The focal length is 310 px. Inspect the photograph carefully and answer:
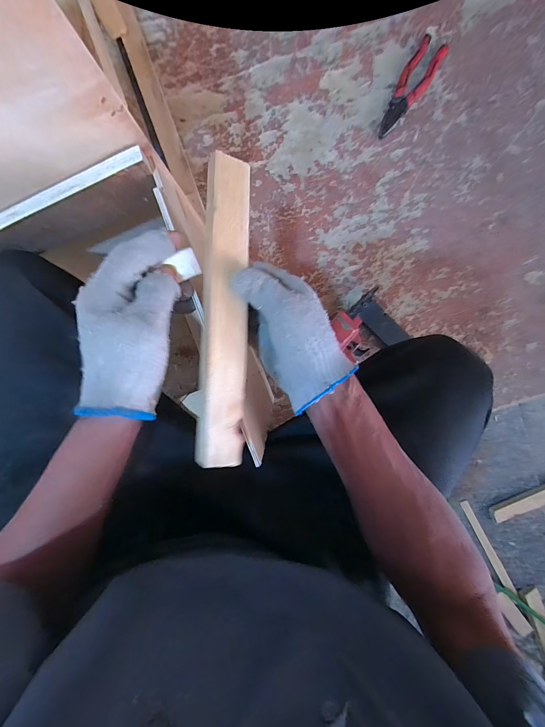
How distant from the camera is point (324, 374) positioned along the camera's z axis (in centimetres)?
26.9

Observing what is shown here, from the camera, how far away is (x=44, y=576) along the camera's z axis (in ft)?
0.810

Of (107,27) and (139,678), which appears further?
(107,27)

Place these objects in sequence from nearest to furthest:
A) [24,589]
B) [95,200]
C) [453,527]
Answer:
[24,589]
[453,527]
[95,200]

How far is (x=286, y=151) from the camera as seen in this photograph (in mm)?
623

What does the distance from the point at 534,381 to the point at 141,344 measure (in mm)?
790

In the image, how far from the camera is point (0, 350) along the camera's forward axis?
30.1cm

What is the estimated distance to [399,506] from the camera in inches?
10.97

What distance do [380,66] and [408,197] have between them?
0.805ft

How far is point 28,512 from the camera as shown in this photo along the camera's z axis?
0.820 feet

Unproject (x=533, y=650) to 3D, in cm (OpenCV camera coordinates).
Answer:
(58.7, 64.5, 70.2)

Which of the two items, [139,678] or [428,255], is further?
[428,255]

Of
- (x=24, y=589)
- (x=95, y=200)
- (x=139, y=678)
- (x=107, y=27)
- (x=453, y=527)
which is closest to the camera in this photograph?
(x=139, y=678)

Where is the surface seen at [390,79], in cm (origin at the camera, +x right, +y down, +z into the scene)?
(22.5, -54.0, 59.6)

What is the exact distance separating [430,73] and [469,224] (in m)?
0.281

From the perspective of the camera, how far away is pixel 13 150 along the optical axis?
25.2 centimetres

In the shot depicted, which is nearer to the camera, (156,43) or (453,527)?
(453,527)

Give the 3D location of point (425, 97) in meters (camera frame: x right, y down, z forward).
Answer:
(0.294, -0.510, 0.601)

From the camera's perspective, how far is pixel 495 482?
27.58 inches

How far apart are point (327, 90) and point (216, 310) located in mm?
606

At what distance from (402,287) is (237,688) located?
645mm

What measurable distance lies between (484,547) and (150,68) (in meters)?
1.209

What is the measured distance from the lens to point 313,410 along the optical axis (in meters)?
0.301
